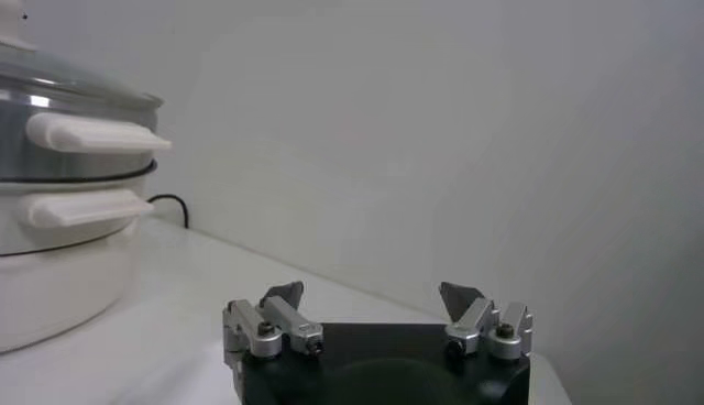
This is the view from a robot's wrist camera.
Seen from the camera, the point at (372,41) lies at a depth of 0.532 m.
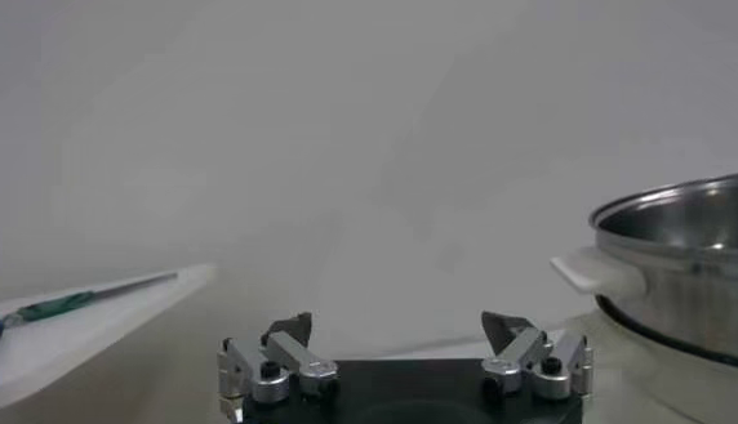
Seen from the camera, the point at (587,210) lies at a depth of 0.627 m.
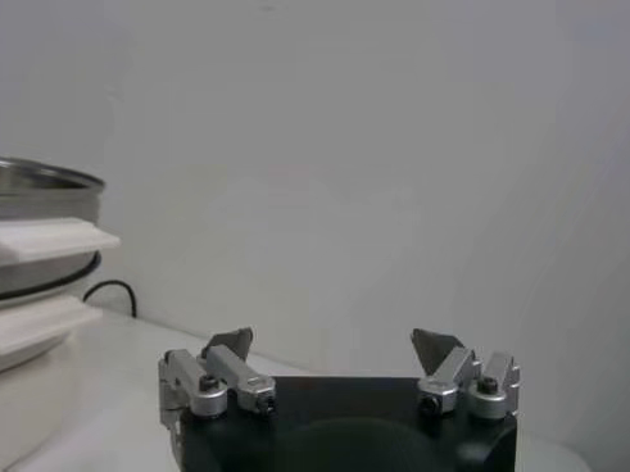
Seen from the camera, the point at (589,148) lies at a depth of 0.467 m.
